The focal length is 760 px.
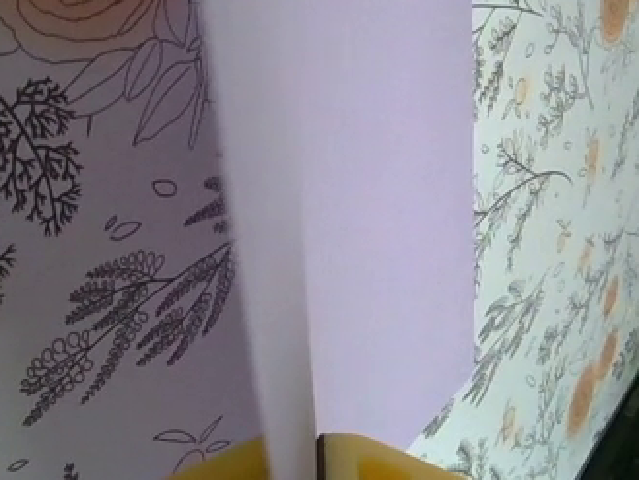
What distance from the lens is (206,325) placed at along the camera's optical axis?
5.71 inches

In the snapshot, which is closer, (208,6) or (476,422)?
(208,6)

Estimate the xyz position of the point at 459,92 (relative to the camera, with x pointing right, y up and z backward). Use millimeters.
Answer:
(39, 41, -210)

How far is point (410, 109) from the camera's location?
0.190m

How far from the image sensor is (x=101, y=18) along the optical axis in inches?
4.34

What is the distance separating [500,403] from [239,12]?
0.206m

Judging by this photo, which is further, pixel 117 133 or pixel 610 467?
pixel 610 467

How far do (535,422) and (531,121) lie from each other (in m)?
0.145

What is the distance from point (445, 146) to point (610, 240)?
199mm

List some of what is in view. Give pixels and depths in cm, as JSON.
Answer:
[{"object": "paper", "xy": [333, 18], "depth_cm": 15.6}]

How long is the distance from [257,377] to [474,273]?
11.0cm

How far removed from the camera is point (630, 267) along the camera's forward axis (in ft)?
1.386

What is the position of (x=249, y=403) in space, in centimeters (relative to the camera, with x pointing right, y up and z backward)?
(-1.5, -3.4, -16.2)

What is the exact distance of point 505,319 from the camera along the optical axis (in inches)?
10.93

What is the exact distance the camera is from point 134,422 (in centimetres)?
13.6

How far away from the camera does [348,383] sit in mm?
195

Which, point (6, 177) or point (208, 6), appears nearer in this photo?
point (6, 177)

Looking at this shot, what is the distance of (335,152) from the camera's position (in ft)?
0.549
